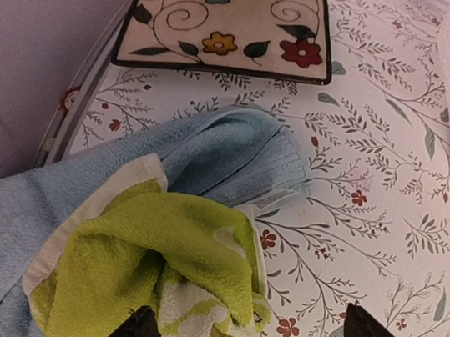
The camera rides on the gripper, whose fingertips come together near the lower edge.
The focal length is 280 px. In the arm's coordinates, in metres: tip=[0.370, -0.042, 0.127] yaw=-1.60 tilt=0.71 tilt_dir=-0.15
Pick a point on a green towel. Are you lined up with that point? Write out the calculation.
Green towel: pixel (204, 291)
Going straight down, the gripper lands at: (241, 299)
Error right in the picture ≈ -0.020 m
Error up in the picture ≈ 0.005 m
Picture right, in the arm's axes = (cos(yaw), sin(yaw)) = (cos(-1.60), sin(-1.60)) = (-0.029, -1.000)
Picture up, in the arm's axes = (-sin(yaw), cos(yaw)) = (1.000, -0.029)
Move = error right × picture right + error up × picture up = -0.020 × (-0.029, -1.000) + 0.005 × (1.000, -0.029) = (0.006, 0.020) m
Target = tip + move = (0.370, -0.042) + (0.006, 0.020) = (0.376, -0.022) m
Length of the move = √(0.006² + 0.020²) = 0.021 m
Lined up (within 0.02 m)? 0.021 ≥ 0.02, so no
